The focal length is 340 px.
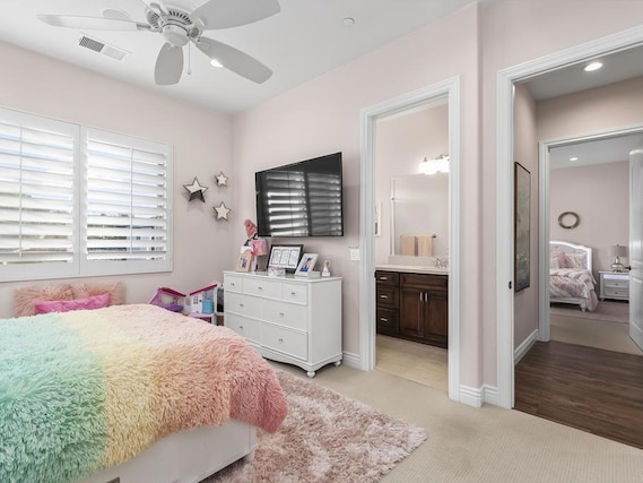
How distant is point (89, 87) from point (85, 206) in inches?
46.5

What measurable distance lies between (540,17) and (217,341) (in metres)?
2.85

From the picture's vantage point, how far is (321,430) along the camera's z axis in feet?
6.82

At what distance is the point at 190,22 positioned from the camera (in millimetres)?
1843

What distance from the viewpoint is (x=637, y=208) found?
374 cm

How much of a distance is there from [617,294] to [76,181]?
29.0ft

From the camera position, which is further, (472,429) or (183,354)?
(472,429)

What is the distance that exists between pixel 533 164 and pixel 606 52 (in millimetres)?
2109

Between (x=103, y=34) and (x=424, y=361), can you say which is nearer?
(x=103, y=34)

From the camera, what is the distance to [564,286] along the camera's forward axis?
5.87 meters

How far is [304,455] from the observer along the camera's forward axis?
6.02 ft

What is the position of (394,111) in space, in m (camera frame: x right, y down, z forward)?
(0.64, -1.13, 2.95)

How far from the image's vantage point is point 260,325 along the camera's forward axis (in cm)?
339

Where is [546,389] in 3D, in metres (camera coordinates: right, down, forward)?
(1.82, 1.20, 2.75)

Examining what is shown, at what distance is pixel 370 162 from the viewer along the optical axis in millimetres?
3093

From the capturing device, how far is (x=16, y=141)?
2868mm

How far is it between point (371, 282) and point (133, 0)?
2827 mm

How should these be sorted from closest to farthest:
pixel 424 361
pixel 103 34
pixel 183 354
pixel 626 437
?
pixel 183 354 → pixel 626 437 → pixel 103 34 → pixel 424 361

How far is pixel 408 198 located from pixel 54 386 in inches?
169

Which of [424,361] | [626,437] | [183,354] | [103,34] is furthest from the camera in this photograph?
[424,361]

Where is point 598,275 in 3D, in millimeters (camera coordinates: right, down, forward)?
(5594, 686, 6896)

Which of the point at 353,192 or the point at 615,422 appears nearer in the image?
the point at 615,422

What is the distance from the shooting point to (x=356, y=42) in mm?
2894
